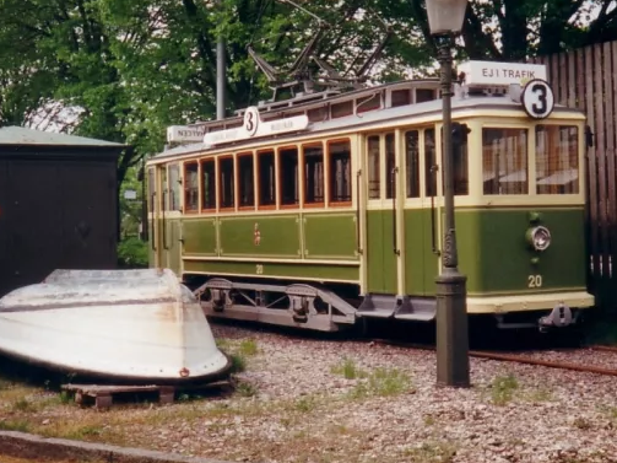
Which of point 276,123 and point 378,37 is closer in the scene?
point 276,123

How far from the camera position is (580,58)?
15089 mm

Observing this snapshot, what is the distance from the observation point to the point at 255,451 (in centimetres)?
735

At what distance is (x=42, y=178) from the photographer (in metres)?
13.9

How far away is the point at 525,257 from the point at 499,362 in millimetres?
1459

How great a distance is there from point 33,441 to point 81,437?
1.03 feet

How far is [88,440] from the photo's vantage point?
309 inches

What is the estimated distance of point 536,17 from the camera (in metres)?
16.4

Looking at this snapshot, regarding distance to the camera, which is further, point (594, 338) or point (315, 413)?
point (594, 338)

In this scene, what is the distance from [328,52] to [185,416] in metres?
15.3

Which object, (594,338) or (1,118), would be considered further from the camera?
(1,118)

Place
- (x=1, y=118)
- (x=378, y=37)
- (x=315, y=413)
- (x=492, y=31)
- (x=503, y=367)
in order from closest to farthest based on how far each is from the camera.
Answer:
(x=315, y=413), (x=503, y=367), (x=492, y=31), (x=378, y=37), (x=1, y=118)

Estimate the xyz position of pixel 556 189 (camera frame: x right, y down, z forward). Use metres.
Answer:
(2.85, -0.48, 12.86)

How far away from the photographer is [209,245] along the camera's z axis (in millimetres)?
18104

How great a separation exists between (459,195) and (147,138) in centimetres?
1623

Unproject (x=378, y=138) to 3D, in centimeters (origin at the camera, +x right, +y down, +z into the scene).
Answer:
(84, -113, 1360)

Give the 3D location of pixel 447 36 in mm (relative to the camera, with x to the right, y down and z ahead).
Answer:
(1235, -1741, 9986)

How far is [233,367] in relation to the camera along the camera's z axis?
10976 millimetres

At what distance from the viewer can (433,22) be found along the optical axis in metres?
9.87

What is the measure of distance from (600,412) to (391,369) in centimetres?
325

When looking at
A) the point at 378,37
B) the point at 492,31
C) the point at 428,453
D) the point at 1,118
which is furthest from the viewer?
the point at 1,118

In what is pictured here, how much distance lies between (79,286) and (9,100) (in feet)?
103

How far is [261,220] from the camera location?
16.2m
